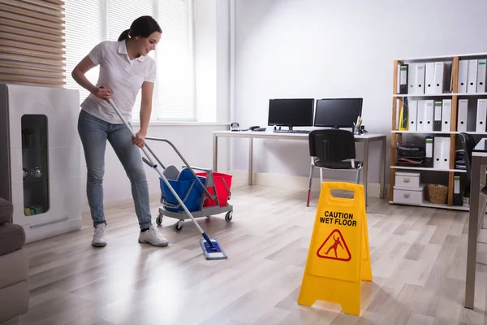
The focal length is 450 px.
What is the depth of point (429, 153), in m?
4.023
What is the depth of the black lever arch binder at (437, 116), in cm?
396.3
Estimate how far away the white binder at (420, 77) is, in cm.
401.2
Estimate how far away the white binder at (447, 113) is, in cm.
393.0
